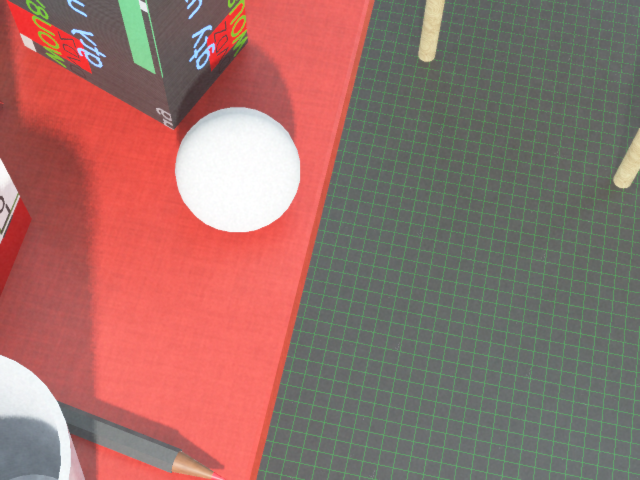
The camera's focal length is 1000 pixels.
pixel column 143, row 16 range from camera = 425 millimeters
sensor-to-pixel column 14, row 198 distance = 450 millimeters
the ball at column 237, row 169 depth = 428 millimeters
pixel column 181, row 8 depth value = 443 millimeters
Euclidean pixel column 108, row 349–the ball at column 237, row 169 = 100 millimeters
